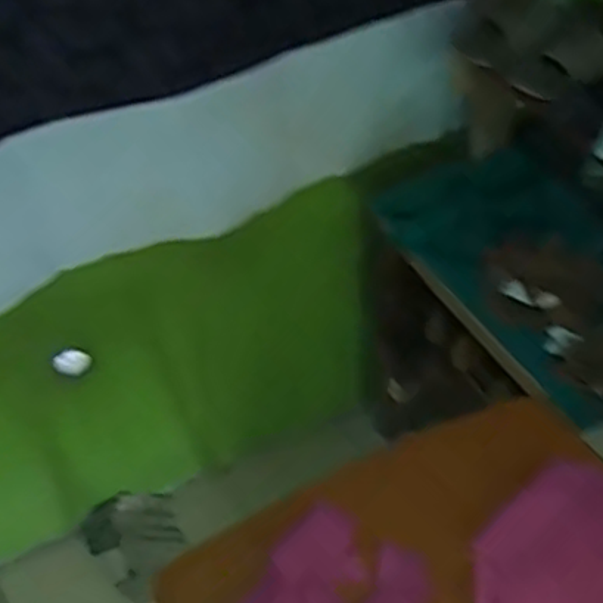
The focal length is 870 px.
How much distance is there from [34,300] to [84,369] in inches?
7.75

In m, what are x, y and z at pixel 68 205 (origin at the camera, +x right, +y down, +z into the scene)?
(-0.303, -0.124, 1.153)

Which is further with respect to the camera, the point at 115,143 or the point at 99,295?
the point at 99,295

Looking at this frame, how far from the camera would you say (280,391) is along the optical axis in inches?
63.75

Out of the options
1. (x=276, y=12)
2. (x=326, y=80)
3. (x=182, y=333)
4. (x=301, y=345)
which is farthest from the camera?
(x=301, y=345)

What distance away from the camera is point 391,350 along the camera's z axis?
1633 millimetres

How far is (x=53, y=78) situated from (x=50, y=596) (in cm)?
95.8

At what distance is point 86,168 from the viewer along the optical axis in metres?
1.132

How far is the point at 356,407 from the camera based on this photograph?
168.7cm

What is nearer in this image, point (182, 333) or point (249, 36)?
point (249, 36)

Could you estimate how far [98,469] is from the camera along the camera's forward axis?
61.86 inches

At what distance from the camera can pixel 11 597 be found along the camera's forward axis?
156.9 cm

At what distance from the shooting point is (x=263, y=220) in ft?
4.458

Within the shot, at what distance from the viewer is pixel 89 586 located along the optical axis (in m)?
1.575

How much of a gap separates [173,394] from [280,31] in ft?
2.194

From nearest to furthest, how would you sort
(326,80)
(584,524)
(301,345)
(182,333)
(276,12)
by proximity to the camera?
(584,524)
(276,12)
(326,80)
(182,333)
(301,345)

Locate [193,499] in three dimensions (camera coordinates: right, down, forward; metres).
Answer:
(-0.208, 0.383, 1.665)

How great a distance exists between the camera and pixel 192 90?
1.130 m

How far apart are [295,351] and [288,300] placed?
0.413 ft

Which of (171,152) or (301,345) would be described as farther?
(301,345)

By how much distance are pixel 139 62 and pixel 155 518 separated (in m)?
0.905

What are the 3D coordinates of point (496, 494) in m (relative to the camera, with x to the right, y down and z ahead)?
(0.204, 0.202, 0.887)

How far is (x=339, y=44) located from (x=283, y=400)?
0.691 metres
